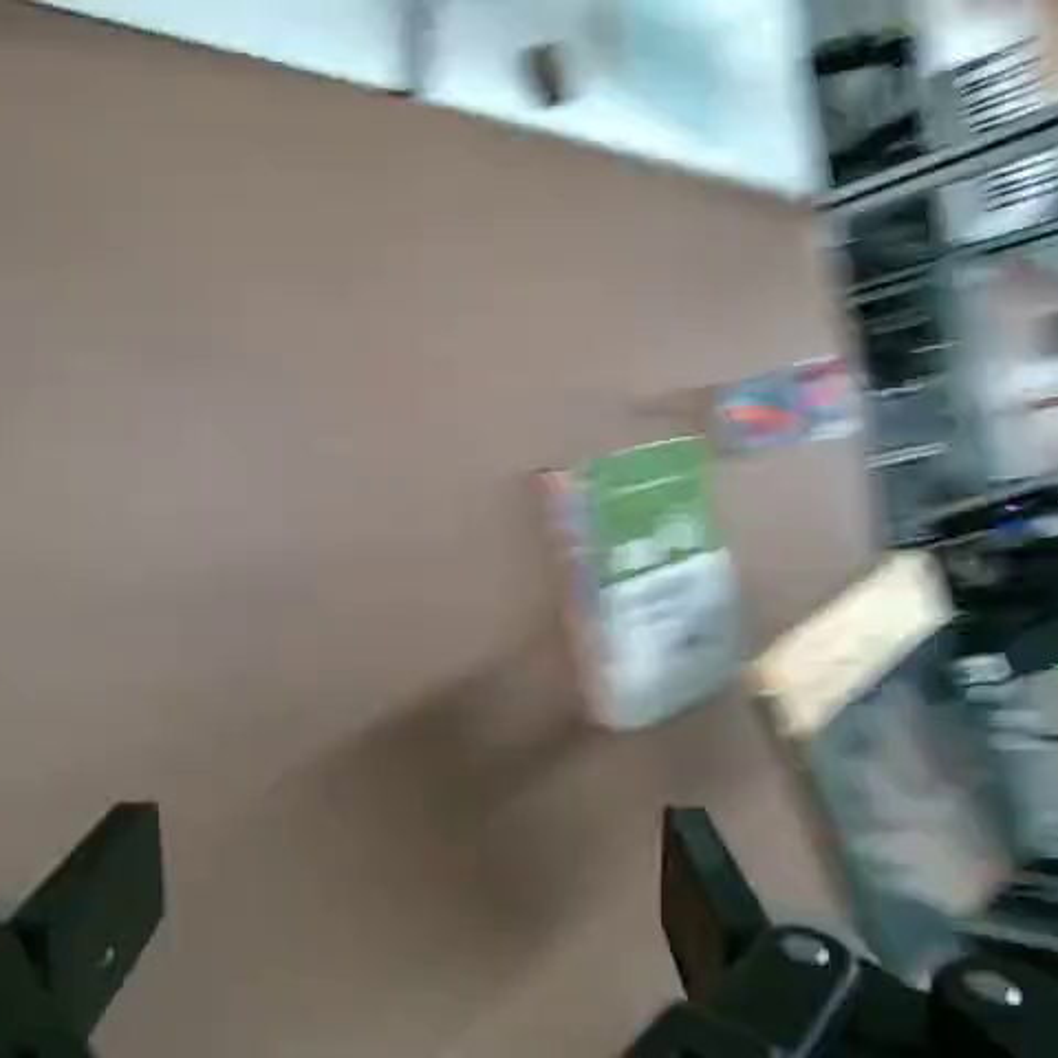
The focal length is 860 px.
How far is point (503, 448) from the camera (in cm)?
69.0
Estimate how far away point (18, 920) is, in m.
0.11
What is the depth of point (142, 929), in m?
0.13
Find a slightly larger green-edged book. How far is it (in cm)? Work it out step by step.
Pixel: (646, 567)
Edges: (619, 452), (674, 713)
Span in pixels = √((674 - 619)² + (713 - 452)²) = 267 px
Real span ≈ 23.2 cm
Depth = focal length × real span / span in pixels = 860 × 23.2 / 267 = 74.7 cm
